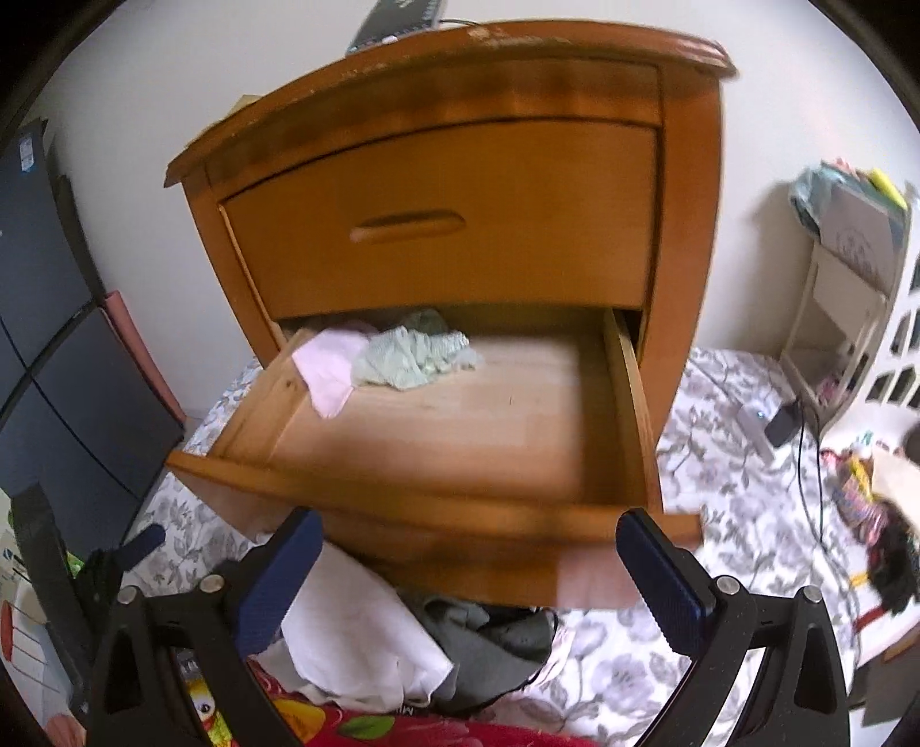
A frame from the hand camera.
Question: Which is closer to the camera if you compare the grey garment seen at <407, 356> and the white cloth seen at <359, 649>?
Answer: The white cloth.

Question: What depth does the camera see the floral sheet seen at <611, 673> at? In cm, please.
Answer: Approximately 27.5 cm.

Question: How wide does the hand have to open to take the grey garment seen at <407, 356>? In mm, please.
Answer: Approximately 67 mm.

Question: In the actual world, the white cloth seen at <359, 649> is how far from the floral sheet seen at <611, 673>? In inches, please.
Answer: Approximately 10.9 in.

